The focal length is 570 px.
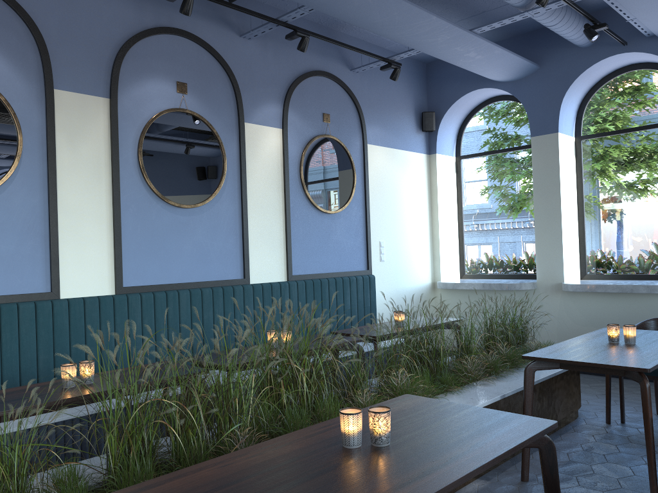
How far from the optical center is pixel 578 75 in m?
6.22

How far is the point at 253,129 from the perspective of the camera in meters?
5.46

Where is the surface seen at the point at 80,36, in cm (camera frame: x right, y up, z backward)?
(-187, 158, -430)

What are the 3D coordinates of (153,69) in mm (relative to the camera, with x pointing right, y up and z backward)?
(-1452, 1474, -4727)

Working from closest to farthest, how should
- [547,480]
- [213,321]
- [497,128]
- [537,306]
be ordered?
[547,480], [213,321], [537,306], [497,128]

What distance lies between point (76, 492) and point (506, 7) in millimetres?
5822

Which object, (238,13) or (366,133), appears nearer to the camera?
(238,13)

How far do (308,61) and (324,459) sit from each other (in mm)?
4968

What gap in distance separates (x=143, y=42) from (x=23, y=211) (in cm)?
171

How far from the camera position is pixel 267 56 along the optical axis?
18.4 feet

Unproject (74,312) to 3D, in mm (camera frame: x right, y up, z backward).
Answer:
(-1842, -476, -4121)

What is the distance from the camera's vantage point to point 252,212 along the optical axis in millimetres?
5422

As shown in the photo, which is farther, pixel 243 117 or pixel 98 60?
pixel 243 117

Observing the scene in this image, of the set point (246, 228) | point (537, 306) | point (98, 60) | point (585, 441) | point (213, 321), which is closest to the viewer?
point (585, 441)

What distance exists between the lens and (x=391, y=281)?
6.91m

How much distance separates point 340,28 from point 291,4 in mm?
831

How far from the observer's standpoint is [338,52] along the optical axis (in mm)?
6364

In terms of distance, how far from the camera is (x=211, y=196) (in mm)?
5064

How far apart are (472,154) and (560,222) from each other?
174cm

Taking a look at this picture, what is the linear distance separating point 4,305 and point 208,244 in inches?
67.4

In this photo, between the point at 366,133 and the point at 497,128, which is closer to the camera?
the point at 366,133

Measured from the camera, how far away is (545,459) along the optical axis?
2.11 m

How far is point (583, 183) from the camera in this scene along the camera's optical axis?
6.68 meters
